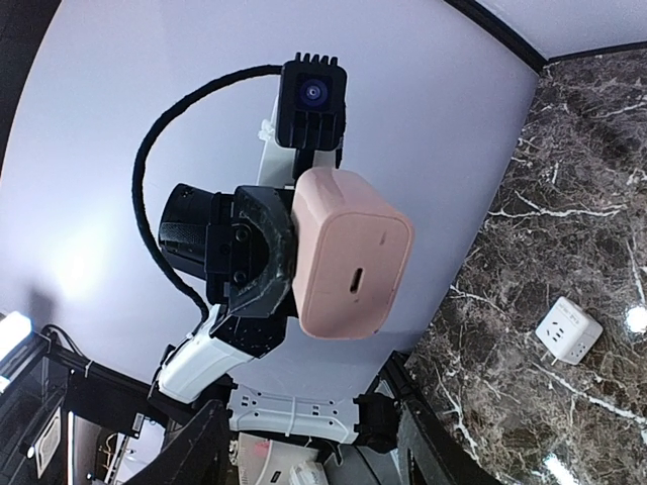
**Which of the point at <404, 296> and the point at <247, 358> is at the front, depth-wise?**
The point at <247, 358>

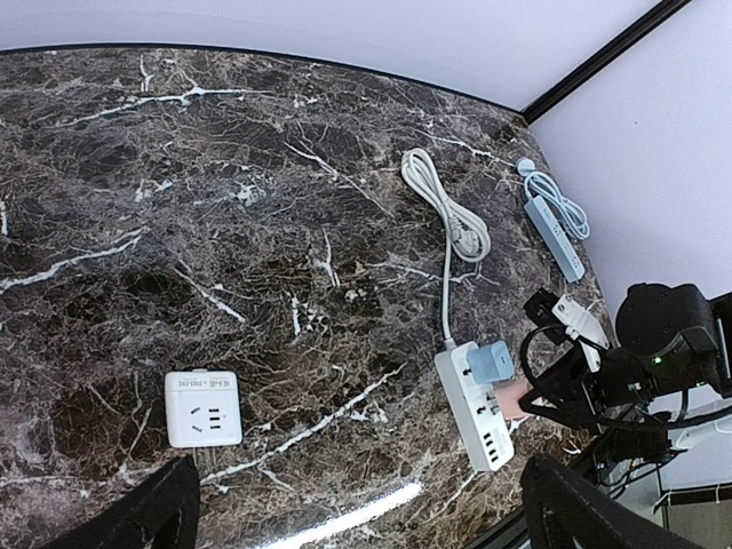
**Which of the point at <329, 376> and the point at <589, 114> is at the front, depth-wise?**
The point at <329, 376>

